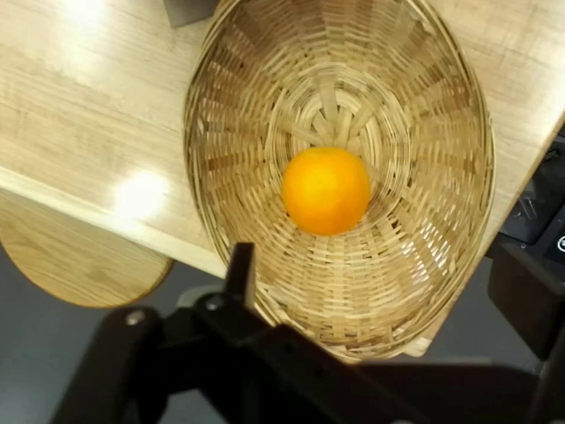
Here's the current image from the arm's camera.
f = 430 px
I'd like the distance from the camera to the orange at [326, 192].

approx. 9.8 in

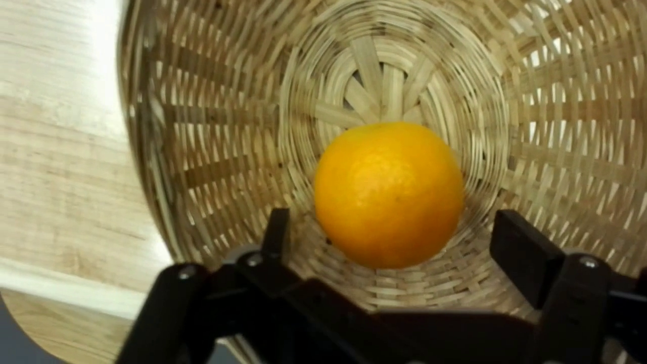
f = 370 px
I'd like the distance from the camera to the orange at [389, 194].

approx. 4.6 in

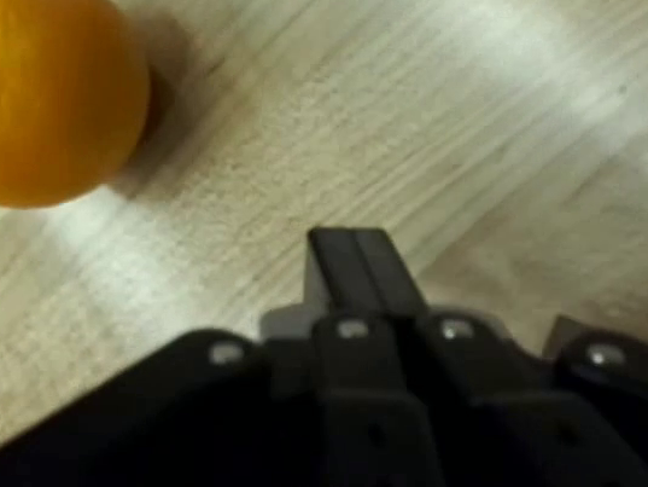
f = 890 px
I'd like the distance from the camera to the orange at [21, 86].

approx. 6.5 in

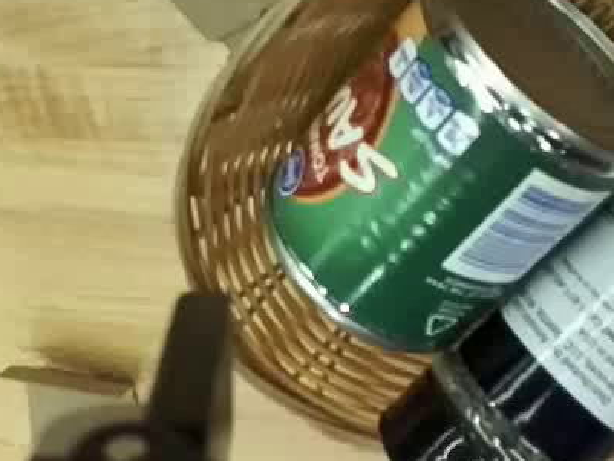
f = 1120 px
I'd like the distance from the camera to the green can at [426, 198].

approx. 9.8 in

